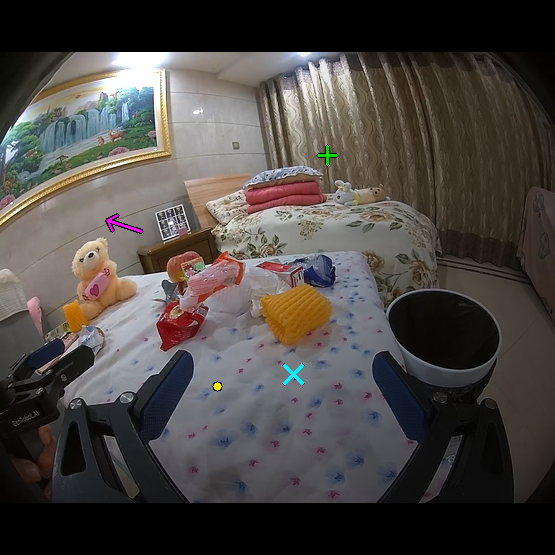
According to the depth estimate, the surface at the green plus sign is 183.8 centimetres from the camera.
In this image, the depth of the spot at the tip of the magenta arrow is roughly 115.2 centimetres.
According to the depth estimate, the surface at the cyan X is 20.5 centimetres from the camera.
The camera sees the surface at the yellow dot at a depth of 20.1 centimetres.
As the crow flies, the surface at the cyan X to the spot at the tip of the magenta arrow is 174.9 centimetres.
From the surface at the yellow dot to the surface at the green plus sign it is 226.9 centimetres.
